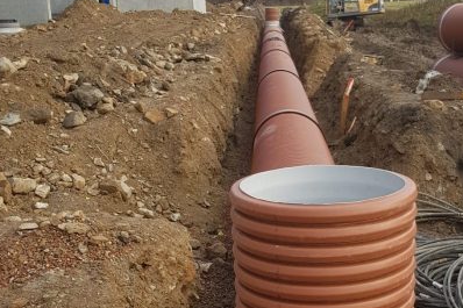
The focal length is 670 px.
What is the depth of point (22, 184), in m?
4.914
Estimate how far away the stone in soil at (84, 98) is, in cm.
660.5
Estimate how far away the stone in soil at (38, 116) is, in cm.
588.3
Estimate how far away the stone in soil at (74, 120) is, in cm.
615.6
